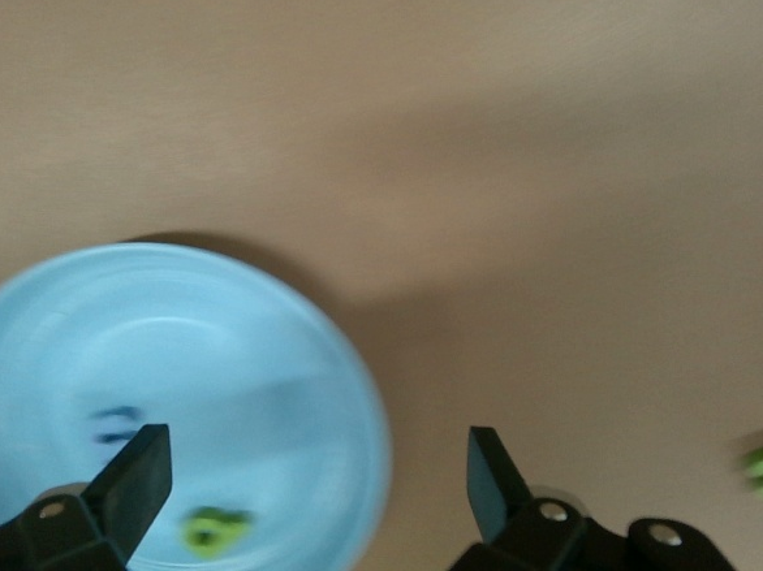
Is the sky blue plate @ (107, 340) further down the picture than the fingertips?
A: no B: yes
A
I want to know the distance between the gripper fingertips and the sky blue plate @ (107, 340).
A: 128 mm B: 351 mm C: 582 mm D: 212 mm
A
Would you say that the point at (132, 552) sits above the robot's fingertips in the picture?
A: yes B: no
B
